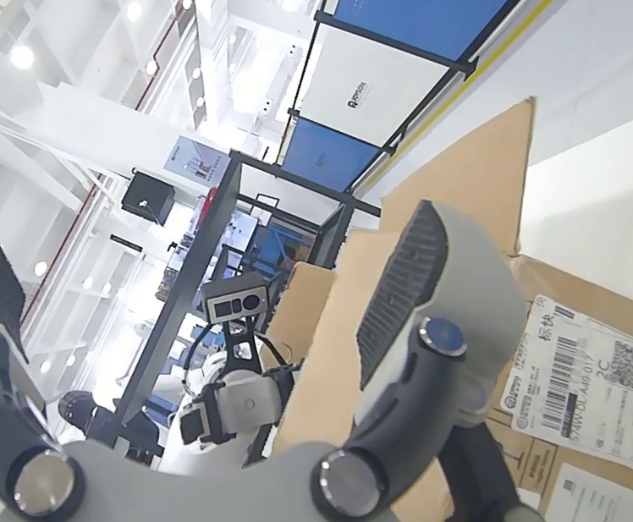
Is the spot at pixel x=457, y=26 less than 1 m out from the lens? No
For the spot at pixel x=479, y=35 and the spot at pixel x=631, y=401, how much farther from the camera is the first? Approx. 2.39 m
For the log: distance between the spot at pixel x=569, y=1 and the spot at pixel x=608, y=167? Approx. 2.06 m
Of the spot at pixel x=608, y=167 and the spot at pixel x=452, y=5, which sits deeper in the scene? The spot at pixel x=452, y=5
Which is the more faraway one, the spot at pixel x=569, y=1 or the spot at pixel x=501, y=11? The spot at pixel x=501, y=11
